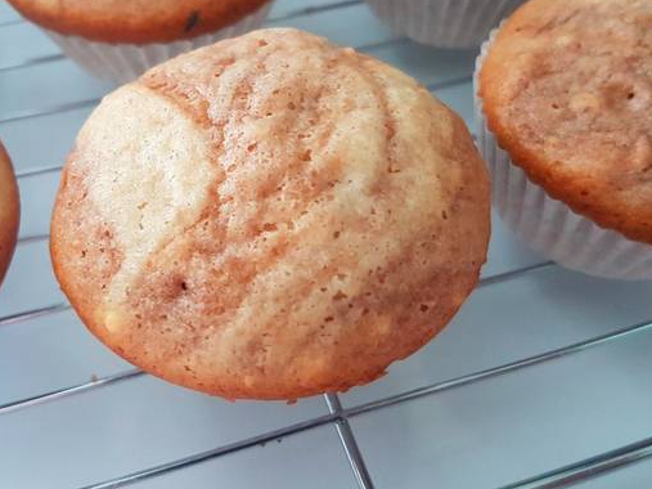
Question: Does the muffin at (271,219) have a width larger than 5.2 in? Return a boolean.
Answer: false

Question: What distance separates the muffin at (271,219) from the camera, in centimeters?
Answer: approximately 16.4 cm

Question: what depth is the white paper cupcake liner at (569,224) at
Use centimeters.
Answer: approximately 18.9 cm

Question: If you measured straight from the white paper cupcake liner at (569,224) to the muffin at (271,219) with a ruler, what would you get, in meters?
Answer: approximately 0.058 m

